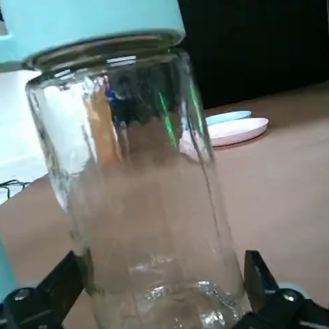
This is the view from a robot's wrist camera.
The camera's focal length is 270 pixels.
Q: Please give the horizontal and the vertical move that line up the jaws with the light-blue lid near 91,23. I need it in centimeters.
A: 2.2 to the left; 10.8 up
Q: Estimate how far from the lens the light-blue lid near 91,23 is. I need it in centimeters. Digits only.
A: 9.1
